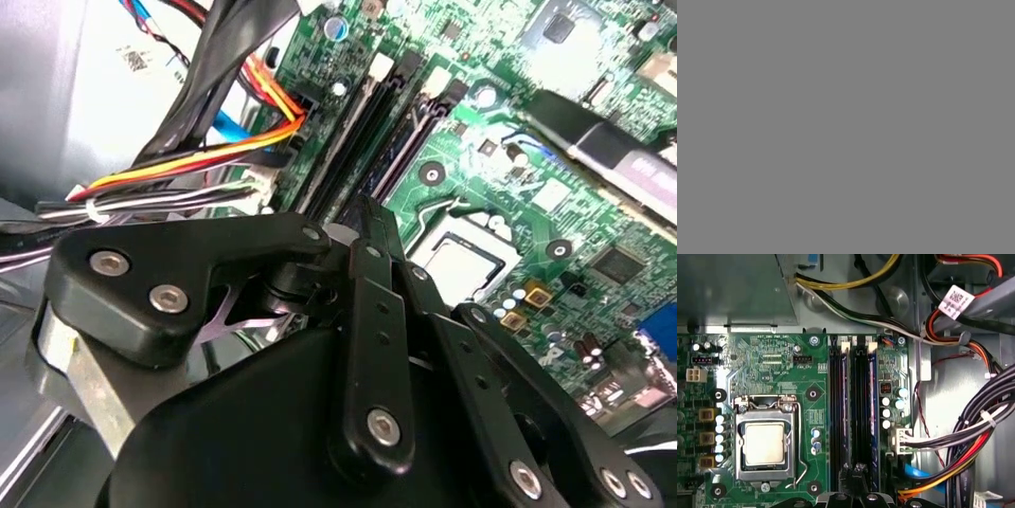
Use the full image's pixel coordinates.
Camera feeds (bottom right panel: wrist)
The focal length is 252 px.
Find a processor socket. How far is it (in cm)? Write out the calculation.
Position in the image: (764, 442)
Opposite edges: (764, 422), (764, 464)
Apparent size = 464 - 422 = 42 px
Actual size ≈ 3.2 cm
Depth = focal length * actual size / apparent size = 252 * 3.2 / 42 = 19.2 cm
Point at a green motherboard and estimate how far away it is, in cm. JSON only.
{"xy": [761, 353], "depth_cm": 20.3}
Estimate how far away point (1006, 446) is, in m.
0.23
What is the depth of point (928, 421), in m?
0.23
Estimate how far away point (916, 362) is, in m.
0.22
